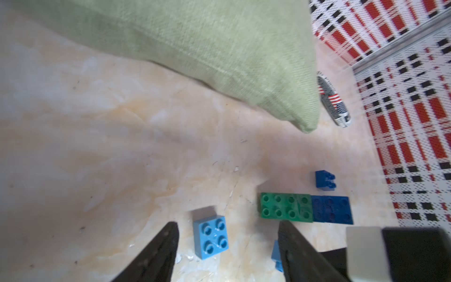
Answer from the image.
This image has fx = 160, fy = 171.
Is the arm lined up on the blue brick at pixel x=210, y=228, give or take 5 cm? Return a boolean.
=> false
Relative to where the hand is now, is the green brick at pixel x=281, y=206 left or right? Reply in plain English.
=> Right, I think.
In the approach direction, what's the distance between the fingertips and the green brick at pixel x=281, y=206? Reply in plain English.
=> The green brick at pixel x=281, y=206: 8.6 cm.
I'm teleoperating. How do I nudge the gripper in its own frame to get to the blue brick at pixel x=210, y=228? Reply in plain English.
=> It's 1.8 cm left, 6.2 cm down and 4.5 cm forward.
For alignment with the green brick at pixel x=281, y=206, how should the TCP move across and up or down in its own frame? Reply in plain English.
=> Move 7.0 cm right and 7.9 cm down.
